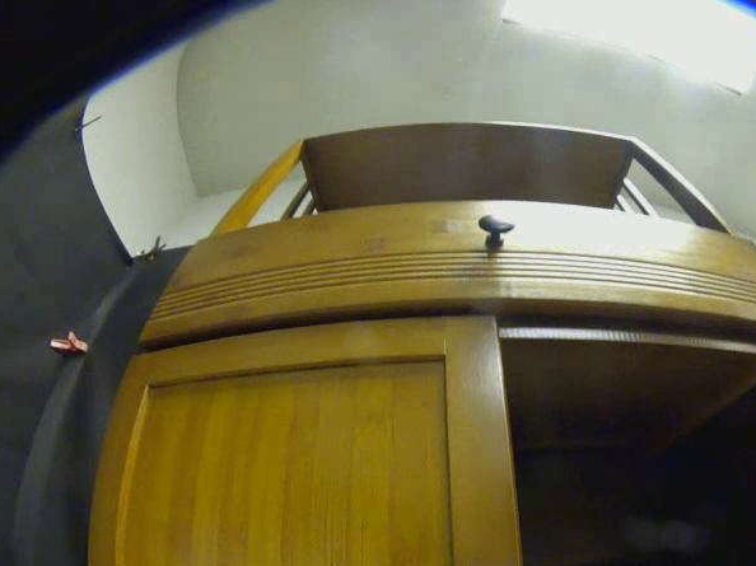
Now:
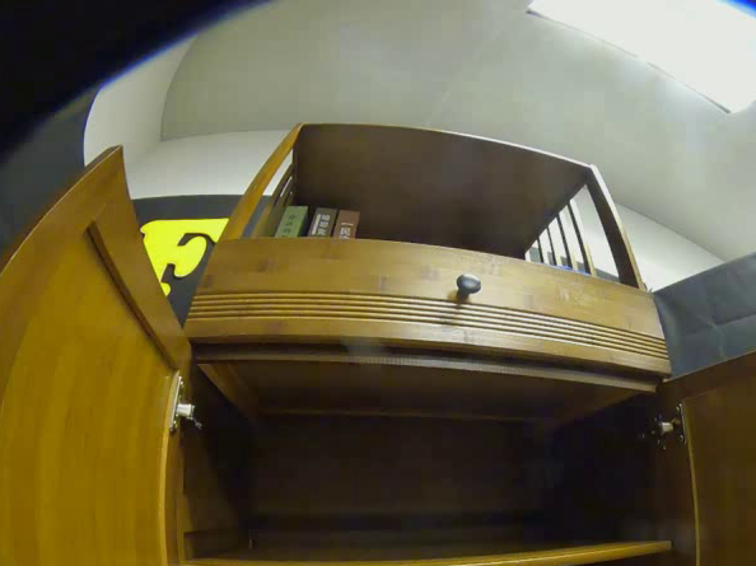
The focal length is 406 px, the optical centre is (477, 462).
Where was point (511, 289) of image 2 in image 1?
[561, 233]
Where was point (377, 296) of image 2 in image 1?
[372, 258]
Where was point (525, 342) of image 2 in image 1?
[597, 292]
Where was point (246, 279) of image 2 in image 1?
[216, 269]
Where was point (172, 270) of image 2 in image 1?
hidden
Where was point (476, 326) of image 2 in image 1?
[520, 275]
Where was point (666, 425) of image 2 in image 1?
out of view
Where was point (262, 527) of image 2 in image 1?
out of view
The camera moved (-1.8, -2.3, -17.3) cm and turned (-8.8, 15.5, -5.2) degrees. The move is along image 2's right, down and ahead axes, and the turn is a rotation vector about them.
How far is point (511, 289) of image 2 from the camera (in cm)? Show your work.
Same point in image 1: (561, 233)
Lens distortion: too large to triangulate
Depth by eye ≈ 42.5 cm
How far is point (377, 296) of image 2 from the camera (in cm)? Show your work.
Same point in image 1: (372, 258)
Lens distortion: too large to triangulate
Depth by eye ≈ 37.3 cm
